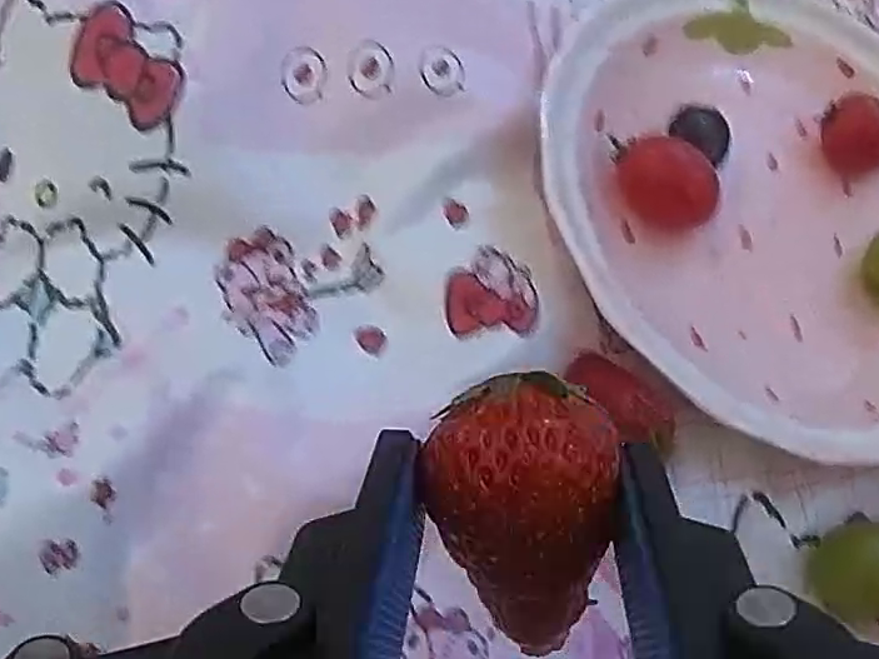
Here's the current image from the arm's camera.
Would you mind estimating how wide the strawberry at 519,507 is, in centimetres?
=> approx. 3.1 cm
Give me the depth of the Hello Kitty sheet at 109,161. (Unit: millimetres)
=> approx. 210 mm
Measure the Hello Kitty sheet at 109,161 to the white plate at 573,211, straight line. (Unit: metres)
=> approx. 0.142 m
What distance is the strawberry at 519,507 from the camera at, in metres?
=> approx. 0.107 m
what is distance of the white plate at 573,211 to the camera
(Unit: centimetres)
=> approx. 22.8 cm
